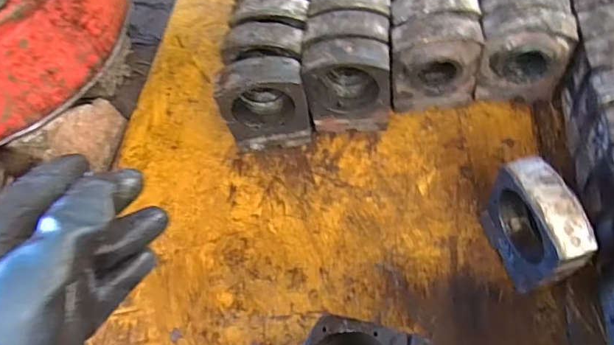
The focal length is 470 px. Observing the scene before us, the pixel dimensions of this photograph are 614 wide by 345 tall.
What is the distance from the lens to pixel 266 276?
84.2 cm

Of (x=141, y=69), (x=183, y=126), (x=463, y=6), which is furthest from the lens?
(x=141, y=69)

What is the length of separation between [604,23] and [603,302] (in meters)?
0.476

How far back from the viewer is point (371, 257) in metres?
0.832

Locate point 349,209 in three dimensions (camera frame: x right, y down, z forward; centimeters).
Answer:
(8.1, 7.0, 88.9)

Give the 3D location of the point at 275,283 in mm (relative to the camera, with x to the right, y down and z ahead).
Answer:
(-55, 195, 832)

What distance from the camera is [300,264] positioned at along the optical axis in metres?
0.844

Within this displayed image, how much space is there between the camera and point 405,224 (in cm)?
85.7

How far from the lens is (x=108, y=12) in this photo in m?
0.883

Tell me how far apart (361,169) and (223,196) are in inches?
10.94

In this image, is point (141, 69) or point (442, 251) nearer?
point (442, 251)

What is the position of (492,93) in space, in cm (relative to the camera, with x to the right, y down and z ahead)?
(38.9, -16.4, 97.5)

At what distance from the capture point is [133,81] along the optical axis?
1.170m

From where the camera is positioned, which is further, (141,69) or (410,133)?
(141,69)

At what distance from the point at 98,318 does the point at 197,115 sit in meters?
0.807

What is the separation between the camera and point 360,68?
2.790 ft

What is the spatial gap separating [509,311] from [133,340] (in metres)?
0.628

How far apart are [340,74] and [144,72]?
0.520 m

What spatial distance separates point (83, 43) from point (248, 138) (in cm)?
33.0

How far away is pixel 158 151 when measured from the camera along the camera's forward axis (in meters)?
1.026

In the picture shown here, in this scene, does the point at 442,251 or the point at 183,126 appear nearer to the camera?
the point at 442,251

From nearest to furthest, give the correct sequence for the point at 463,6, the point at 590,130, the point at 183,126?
the point at 590,130 → the point at 463,6 → the point at 183,126

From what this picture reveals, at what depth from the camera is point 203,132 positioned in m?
1.043
